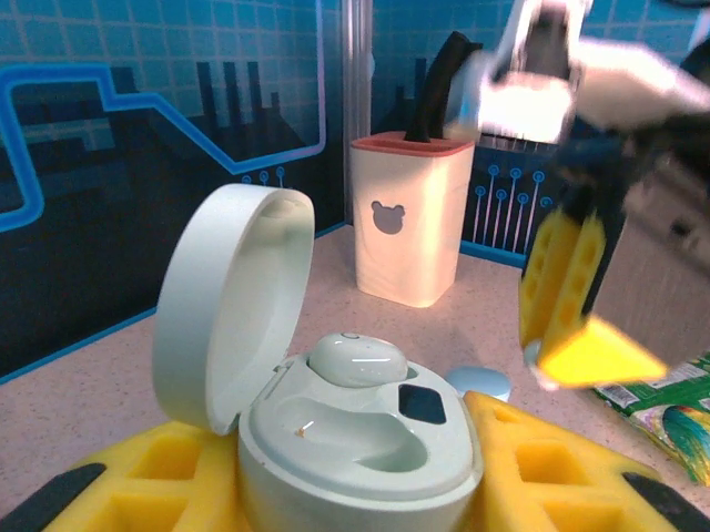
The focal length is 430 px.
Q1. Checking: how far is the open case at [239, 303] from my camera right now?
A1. 8.0 centimetres.

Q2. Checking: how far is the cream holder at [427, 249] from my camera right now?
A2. 53.2 centimetres.

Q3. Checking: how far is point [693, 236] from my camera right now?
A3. 13.7 centimetres.

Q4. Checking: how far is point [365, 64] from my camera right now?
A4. 77.3 centimetres.

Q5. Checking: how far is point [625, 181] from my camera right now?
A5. 14.2 centimetres.

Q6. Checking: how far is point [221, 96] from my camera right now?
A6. 60.3 centimetres.

